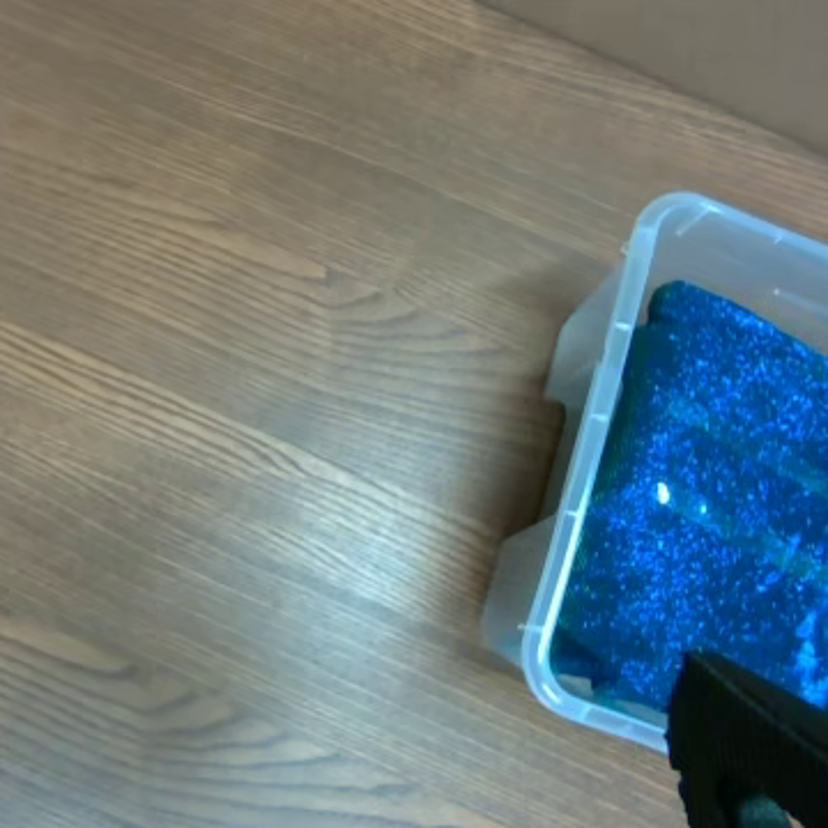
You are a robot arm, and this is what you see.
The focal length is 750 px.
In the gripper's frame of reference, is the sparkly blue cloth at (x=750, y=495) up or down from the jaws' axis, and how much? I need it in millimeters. Down 126 mm
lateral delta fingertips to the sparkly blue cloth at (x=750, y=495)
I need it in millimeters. Right 221 mm
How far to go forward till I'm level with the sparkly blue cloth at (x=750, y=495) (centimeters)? 24 cm
